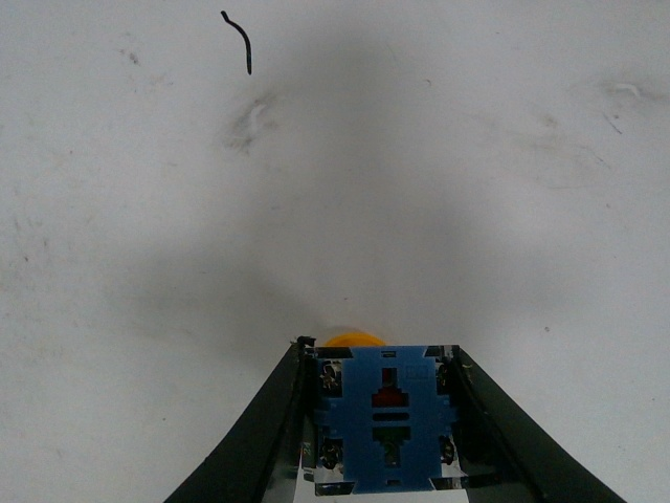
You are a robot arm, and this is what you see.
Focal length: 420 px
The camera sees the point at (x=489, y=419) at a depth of 3 in.
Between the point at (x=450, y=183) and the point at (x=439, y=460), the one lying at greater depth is the point at (x=450, y=183).
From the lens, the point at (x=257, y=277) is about 6 in away.
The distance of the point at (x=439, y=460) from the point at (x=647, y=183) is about 6 in.
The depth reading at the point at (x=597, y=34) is 8 in.
